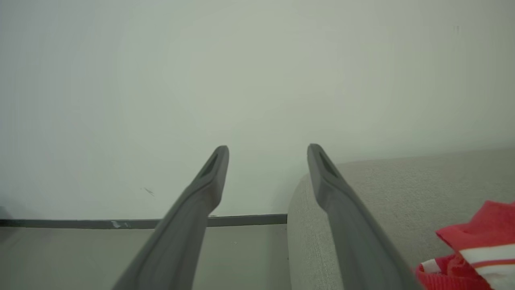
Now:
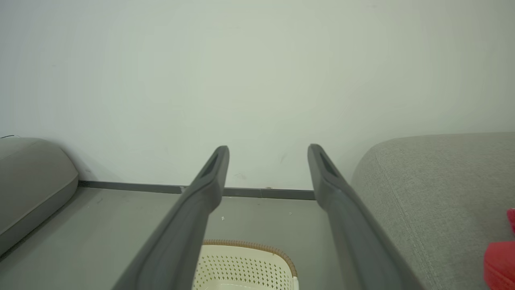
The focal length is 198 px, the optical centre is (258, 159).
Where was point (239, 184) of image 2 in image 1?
hidden
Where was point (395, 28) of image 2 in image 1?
[320, 59]
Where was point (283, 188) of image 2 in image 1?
[230, 215]
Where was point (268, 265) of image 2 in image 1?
out of view
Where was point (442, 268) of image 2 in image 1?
out of view
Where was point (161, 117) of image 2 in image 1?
[84, 144]
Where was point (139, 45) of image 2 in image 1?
[49, 67]
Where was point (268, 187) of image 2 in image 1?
[215, 215]
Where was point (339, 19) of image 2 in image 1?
[265, 48]
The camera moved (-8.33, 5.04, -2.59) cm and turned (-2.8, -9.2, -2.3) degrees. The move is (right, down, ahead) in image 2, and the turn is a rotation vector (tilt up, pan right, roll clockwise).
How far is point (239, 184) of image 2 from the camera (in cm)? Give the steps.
In image 1: hidden, so can't triangulate
Depth by eye ≈ 75.1 cm
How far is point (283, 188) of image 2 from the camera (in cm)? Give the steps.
In image 1: (230, 215)
Lens distortion: small
With the camera's turn undone = (230, 215) rotated by (2.8, 9.2, 2.3) degrees = (260, 204)
Disparity in x = 260 - 283 = -23 px
Pixels from centre = 260 - 258 = 2 px
Depth = (focal length · move right - pixels from centre · move ahead) / disparity = (198 · (-8.33) - 2 · (-2.59)) / (-23) = (-1649.34 - (-5.18)) / (-23) = -1644.16 / (-23) = 71.5 cm
